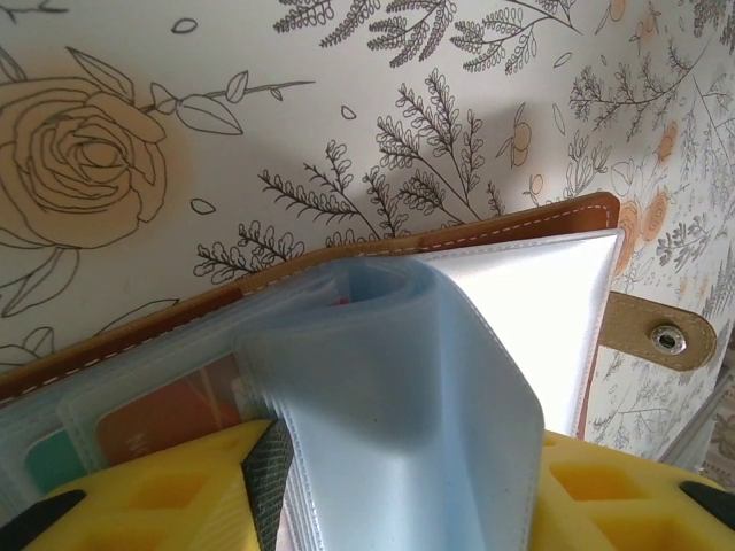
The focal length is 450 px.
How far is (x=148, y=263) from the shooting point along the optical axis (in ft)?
0.261

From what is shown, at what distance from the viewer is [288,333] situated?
0.285 ft

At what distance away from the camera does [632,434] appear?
32.9 cm

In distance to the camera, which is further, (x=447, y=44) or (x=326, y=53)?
(x=447, y=44)

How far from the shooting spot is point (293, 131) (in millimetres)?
91

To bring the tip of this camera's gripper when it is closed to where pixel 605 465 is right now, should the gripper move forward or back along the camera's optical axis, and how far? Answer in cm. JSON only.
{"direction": "back", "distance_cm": 2.5}

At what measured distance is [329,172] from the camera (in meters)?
0.099

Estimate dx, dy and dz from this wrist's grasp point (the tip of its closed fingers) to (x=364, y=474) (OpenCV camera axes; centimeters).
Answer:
(-0.3, 1.1, 0.8)

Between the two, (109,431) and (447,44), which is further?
(447,44)

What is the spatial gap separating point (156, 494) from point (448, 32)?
0.115 metres

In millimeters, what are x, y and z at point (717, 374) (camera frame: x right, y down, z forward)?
(397, 113, 508)

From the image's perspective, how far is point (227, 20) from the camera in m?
0.077

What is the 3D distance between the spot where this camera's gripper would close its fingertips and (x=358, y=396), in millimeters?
10

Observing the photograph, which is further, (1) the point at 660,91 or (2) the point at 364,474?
(1) the point at 660,91

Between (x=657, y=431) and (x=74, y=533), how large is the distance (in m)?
0.443

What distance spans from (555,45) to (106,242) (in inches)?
5.44

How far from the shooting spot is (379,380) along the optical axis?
0.303 ft

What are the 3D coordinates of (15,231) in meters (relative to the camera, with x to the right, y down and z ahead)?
(-0.053, -0.007, 0.066)

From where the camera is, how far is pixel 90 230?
7.2 cm

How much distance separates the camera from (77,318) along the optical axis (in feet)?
0.245

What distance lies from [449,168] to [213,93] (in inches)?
2.63

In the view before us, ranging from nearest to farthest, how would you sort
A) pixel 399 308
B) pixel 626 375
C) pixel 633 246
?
pixel 399 308 < pixel 633 246 < pixel 626 375

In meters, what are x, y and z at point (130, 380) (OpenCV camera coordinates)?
(-0.042, 0.018, 0.078)

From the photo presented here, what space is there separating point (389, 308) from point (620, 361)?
9.10 inches

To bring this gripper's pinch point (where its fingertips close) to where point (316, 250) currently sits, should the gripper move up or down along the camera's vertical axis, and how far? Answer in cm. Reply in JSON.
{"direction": "up", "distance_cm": 4.0}

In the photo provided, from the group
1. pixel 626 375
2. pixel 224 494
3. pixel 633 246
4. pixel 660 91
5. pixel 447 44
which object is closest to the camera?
pixel 224 494

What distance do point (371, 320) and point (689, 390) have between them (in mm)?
467
